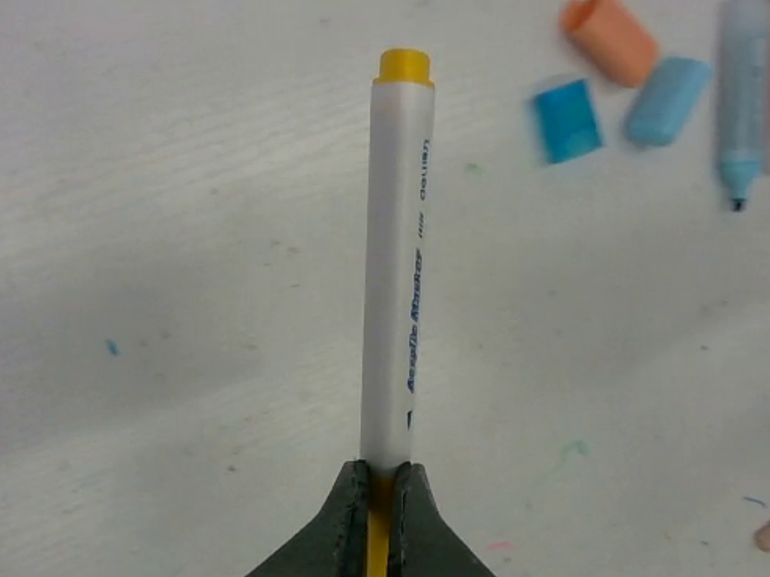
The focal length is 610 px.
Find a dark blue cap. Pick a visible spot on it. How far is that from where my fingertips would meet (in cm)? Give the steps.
Where the fingertips would meet: pixel (396, 469), depth ≈ 14.8 cm
Dark blue cap: pixel (568, 124), depth ≈ 26.2 cm
Ahead = object depth − fingertip depth = 26.2 − 14.8 = 11.4 cm
Right of the fingertips ≈ 6.8 cm
Down from the fingertips ≈ -12.9 cm
Straight-line distance = √(ahead² + right² + down²) = √(11.4² + 6.8² + (-12.9)²) = 18.5 cm
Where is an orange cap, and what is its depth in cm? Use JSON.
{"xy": [602, 27], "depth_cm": 25.4}
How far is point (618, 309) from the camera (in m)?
0.31
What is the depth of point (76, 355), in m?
0.21
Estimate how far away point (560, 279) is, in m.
0.29
